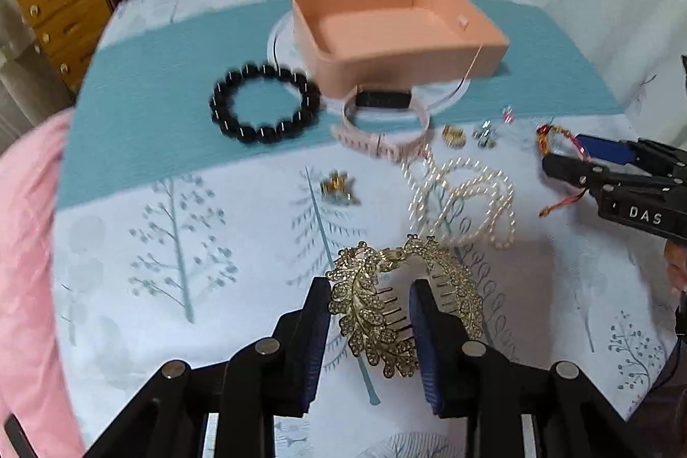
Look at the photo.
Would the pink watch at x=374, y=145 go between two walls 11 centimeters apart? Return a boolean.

true

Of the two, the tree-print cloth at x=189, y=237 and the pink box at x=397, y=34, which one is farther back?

the pink box

